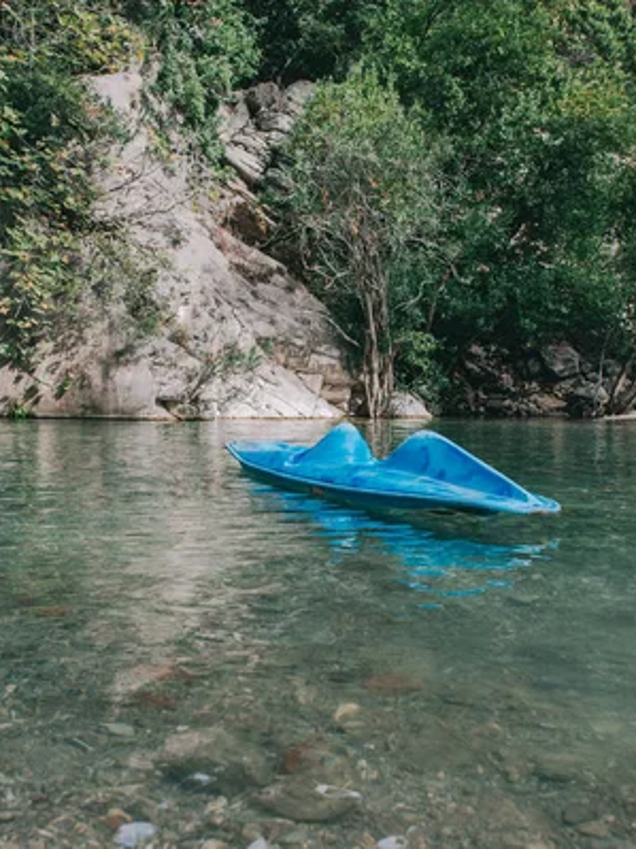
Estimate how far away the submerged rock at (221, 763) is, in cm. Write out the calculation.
Endpoints: (158, 755), (272, 763)
Physical size ~ 26.8 cm
Apparent size = sqrt((272 - 158)**2 + (763 - 755)**2) = 114 px
Focal length ~ 830 px
Depth = focal length * physical size / apparent size = 830 * 26.8 / 114 = 195.1 cm
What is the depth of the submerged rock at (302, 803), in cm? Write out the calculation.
Endpoints: (255, 800), (362, 800)
Physical size ~ 22.8 cm
Apparent size = 362 - 255 = 107 px
Depth = focal length * physical size / apparent size = 830 * 22.8 / 107 = 176.9 cm
